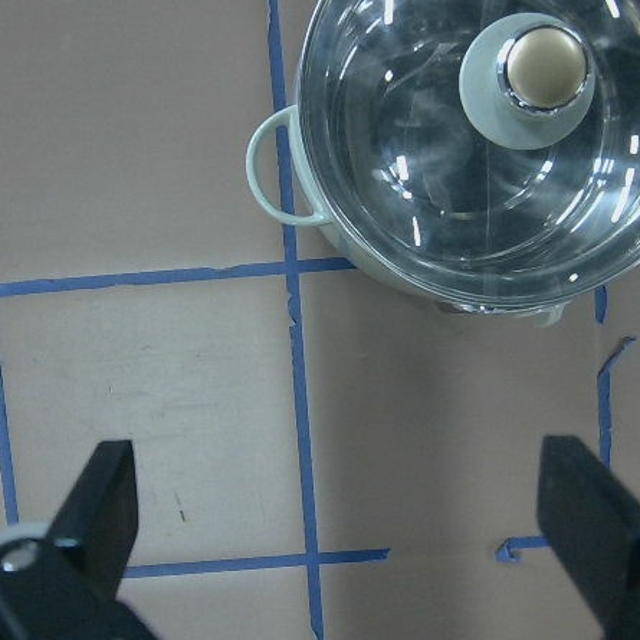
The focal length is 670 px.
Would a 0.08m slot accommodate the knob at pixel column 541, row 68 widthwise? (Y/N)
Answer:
Y.
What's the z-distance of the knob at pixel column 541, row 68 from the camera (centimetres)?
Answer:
It's about 31.4cm away.
